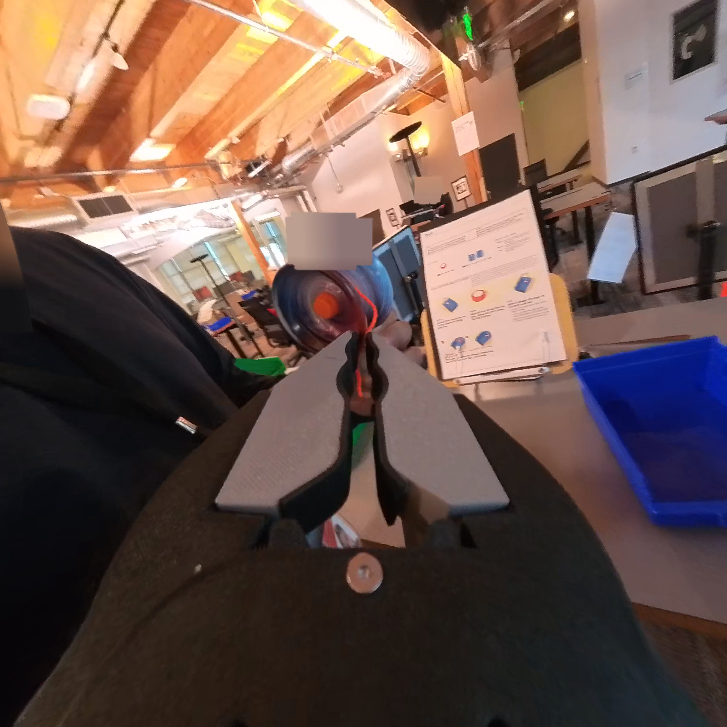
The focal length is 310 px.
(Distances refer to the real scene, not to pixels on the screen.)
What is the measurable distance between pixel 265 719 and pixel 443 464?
5.1cm

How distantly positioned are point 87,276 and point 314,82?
625.1 centimetres

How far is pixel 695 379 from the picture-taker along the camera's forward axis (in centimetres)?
55.2

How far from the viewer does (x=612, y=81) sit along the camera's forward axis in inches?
190.09

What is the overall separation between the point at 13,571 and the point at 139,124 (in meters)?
5.216

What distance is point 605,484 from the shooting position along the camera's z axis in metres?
0.481

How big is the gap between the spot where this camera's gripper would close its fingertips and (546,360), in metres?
0.693

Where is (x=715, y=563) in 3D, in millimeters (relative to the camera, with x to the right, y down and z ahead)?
(413, 235, 358)

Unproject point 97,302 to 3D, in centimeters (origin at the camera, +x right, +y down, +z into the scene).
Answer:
(-24.8, -5.7, 28.5)

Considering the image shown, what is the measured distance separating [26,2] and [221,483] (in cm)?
384.7

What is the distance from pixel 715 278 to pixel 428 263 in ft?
2.362

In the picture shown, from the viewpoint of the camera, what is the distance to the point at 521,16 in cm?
456.3

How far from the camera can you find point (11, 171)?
3.168m

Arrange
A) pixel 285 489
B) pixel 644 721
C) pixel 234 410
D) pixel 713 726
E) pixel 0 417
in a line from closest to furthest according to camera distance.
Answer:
pixel 644 721, pixel 285 489, pixel 0 417, pixel 234 410, pixel 713 726

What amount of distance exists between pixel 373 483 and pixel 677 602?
1.532 ft

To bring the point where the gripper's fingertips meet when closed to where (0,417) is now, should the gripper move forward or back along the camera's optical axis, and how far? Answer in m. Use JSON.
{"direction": "forward", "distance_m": 0.051}

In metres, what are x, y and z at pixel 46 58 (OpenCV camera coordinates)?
(-2.312, -2.218, 2.221)

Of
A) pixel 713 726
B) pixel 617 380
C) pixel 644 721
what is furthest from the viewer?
pixel 713 726

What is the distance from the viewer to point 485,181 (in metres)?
2.734

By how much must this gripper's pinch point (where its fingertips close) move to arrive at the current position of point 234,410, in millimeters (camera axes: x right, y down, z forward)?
(-150, 69, 203)

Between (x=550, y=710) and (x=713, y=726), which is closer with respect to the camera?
(x=550, y=710)

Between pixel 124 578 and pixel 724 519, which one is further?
pixel 724 519

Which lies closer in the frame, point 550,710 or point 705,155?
point 550,710

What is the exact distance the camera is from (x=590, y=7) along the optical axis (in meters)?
4.628

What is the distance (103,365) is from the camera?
0.260 meters

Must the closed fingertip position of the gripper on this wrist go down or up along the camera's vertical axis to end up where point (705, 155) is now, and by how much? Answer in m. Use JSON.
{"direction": "up", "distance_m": 0.460}

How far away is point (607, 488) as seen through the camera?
47.5cm
